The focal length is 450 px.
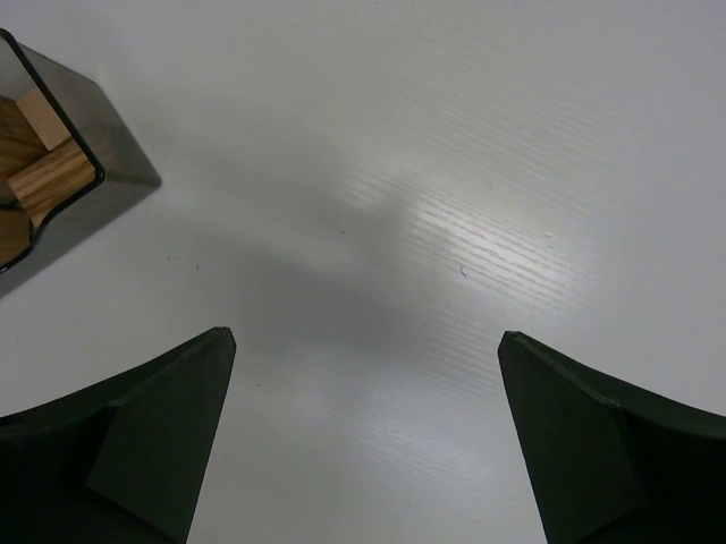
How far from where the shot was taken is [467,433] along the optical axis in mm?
277

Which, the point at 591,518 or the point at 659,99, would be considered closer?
the point at 591,518

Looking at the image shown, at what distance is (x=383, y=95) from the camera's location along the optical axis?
25.3cm

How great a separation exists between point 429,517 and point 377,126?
24.5 cm

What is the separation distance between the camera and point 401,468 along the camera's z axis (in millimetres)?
282

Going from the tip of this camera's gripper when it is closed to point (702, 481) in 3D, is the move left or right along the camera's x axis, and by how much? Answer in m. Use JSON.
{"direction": "right", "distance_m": 0.047}

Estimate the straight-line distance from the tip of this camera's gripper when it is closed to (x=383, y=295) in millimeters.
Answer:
120

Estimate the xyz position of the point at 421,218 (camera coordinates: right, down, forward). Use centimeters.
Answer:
(2.9, -3.5, 26.1)

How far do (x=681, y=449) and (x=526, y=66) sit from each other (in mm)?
238

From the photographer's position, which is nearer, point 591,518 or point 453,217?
point 591,518

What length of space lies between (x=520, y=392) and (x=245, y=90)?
0.222m

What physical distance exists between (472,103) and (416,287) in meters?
0.110

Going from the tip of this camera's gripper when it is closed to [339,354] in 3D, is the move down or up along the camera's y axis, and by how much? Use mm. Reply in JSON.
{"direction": "down", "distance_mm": 25}

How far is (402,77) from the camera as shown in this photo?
0.824 ft

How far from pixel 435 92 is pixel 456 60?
21 mm

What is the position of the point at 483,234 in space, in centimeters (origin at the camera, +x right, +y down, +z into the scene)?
(6.6, -2.5, 26.1)

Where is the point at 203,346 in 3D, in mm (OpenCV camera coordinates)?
(-47, 19, 125)

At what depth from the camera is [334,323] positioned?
0.271 m

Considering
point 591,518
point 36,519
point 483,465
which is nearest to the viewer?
point 36,519

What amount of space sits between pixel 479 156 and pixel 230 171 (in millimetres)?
145

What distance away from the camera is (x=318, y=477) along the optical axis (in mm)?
285

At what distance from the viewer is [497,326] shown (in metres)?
0.268

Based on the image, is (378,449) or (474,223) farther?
(378,449)

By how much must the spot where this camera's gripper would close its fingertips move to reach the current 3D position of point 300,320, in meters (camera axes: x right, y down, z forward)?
(-0.040, 0.004, 0.123)

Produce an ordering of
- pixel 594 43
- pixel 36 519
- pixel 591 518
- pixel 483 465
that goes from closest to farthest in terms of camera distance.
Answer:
pixel 36 519, pixel 591 518, pixel 594 43, pixel 483 465

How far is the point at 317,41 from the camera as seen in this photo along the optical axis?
9.85 inches

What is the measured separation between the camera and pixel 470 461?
11.00 inches
